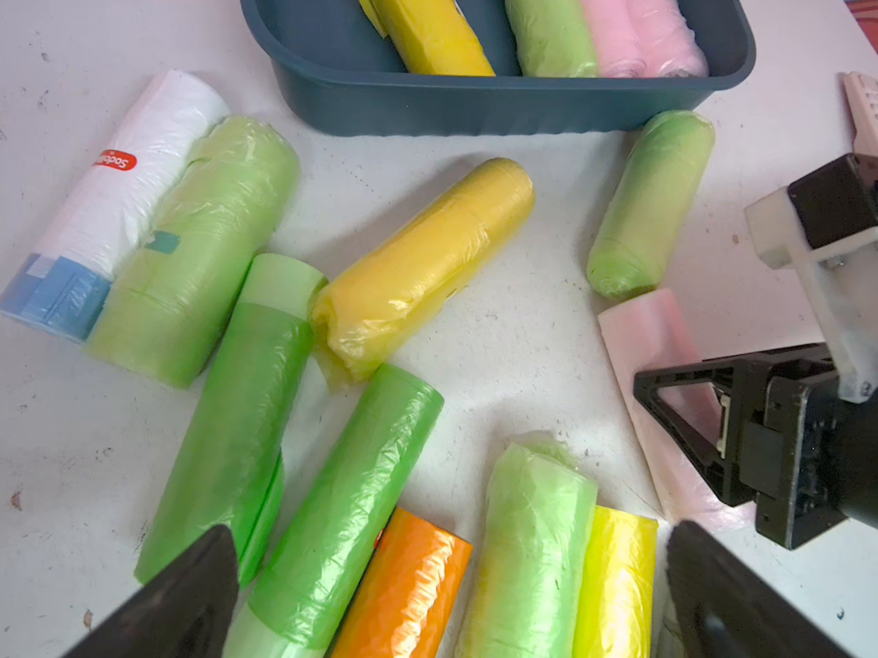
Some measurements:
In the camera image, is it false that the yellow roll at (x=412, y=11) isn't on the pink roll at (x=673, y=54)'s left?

yes

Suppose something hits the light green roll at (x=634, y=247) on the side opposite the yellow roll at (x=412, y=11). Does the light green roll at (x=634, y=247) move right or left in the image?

left

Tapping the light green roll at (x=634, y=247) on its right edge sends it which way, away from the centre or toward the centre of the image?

toward the centre

